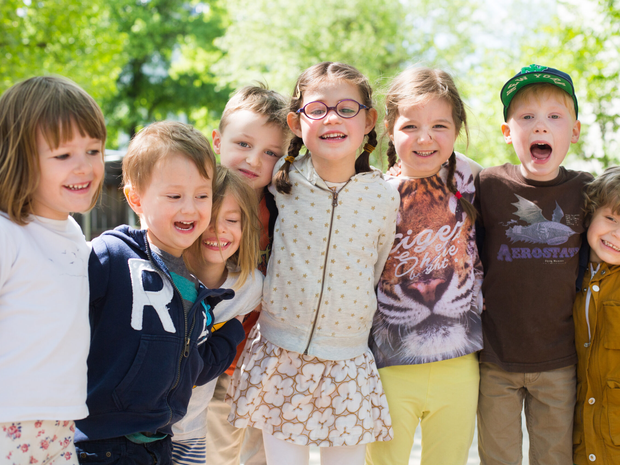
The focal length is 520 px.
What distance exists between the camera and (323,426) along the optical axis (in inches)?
86.2

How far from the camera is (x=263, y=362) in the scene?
2.29 m

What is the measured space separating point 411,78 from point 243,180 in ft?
3.12

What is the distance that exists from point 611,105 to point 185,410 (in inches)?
353

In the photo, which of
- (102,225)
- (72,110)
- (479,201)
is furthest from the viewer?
(102,225)

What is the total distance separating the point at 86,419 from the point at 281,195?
121 cm

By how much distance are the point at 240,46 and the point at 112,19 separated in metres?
6.46

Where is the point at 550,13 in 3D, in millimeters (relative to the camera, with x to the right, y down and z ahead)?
(8423, -7665, 17988)

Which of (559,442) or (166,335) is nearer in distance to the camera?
(166,335)

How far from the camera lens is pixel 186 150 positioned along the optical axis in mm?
2024

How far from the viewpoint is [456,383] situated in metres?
2.38

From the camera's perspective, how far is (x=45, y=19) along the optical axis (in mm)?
9850

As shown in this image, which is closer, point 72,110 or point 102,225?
point 72,110

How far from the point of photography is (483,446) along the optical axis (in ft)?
8.50

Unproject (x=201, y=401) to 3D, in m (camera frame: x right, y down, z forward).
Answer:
(-0.47, 0.73, 2.24)

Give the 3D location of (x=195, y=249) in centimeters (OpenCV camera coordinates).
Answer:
(-51, 8, 229)

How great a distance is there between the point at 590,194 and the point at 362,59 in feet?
41.2

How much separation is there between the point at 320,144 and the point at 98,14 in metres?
10.5

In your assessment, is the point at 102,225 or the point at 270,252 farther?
the point at 102,225

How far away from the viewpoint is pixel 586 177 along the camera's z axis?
2655 millimetres

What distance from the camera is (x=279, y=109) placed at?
2681 mm

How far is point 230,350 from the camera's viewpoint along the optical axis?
85.2 inches

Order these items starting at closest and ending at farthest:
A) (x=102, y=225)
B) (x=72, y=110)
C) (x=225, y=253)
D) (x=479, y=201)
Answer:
(x=72, y=110)
(x=225, y=253)
(x=479, y=201)
(x=102, y=225)
